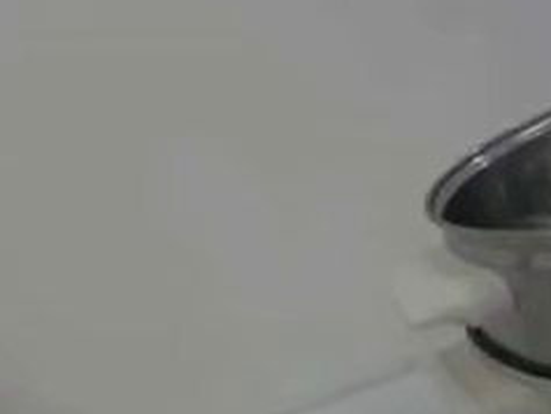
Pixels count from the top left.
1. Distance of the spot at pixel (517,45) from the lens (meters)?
The spot at pixel (517,45) sits about 0.725 m away.
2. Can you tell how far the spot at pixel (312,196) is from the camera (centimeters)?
Estimated at 72.8 cm.
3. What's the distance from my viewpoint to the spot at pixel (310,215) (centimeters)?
Roughly 73.1 cm.
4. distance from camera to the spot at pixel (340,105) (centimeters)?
That's 71.8 cm.
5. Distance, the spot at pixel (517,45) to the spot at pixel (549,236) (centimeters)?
Estimated: 40.7 cm.
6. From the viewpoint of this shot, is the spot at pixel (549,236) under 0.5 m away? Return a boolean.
true
